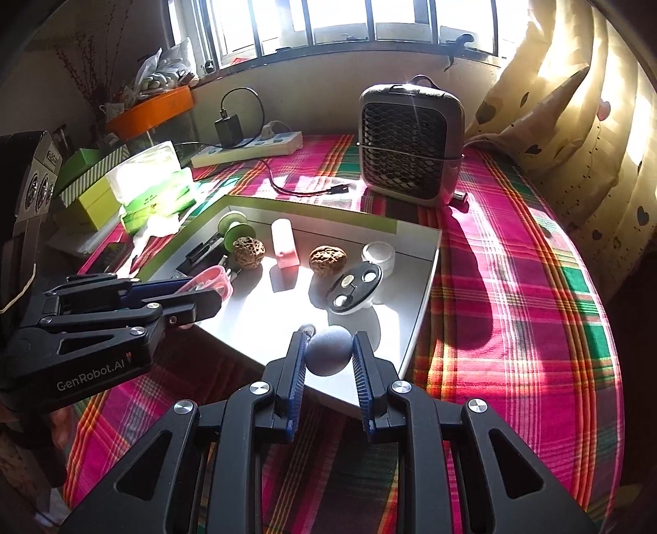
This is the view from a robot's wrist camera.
closest to lens, point (521, 324) or point (201, 191): point (521, 324)
Euclidean point (521, 324)–point (440, 326): 74 mm
point (467, 304) distance from lens: 177 mm
point (412, 374) range from camera: 149 mm
point (440, 326) camera distance: 169 mm
estimated depth of point (447, 125): 183 mm
camera depth of point (134, 286): 125 mm
